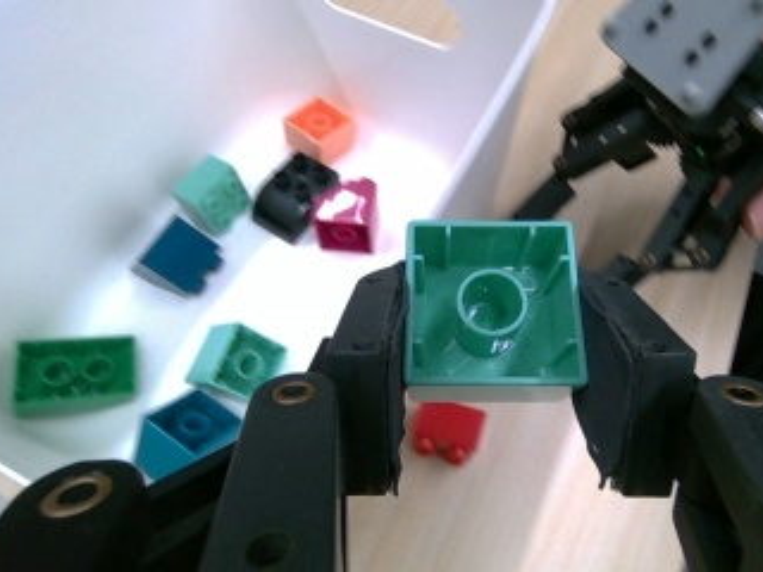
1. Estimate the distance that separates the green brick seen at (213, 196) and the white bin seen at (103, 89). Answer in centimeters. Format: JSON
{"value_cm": 6.9}
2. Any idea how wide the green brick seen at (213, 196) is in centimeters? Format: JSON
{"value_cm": 3.6}
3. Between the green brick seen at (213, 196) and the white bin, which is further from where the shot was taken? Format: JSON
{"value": "green brick"}
